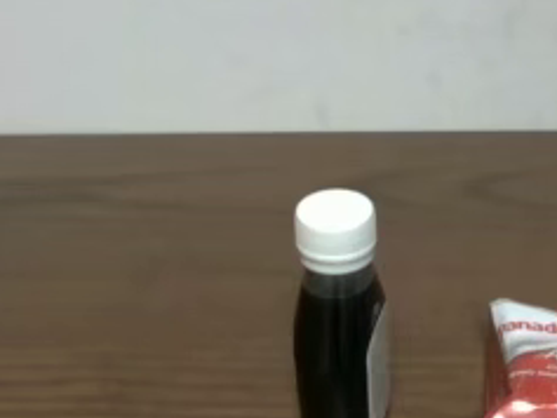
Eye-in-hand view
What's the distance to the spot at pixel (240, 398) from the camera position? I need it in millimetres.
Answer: Roughly 364 millimetres.
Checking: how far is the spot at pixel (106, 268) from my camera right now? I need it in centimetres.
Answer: It's about 48.0 centimetres away.
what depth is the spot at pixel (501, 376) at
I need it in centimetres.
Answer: About 30.9 centimetres.
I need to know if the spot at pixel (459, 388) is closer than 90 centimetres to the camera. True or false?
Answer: true
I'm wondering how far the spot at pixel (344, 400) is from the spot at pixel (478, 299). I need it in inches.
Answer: My estimate is 5.5 inches.
